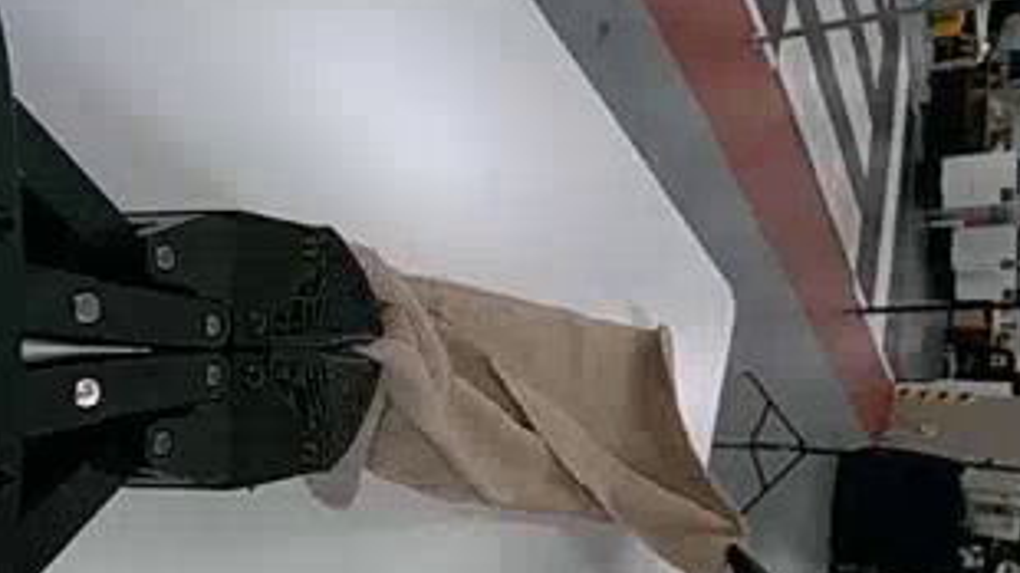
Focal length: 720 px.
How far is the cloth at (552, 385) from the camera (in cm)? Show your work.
Physical size ≈ 18.8 cm
Opposite edges: (527, 511), (568, 311)
Size in pixels = √((568 - 527)² + (511 - 311)²) = 204 px
Distance = focal length · physical size / size in pixels = 720 · 18.8 / 204 = 66.4 cm
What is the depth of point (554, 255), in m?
0.670
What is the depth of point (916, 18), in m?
7.503
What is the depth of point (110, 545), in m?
0.349
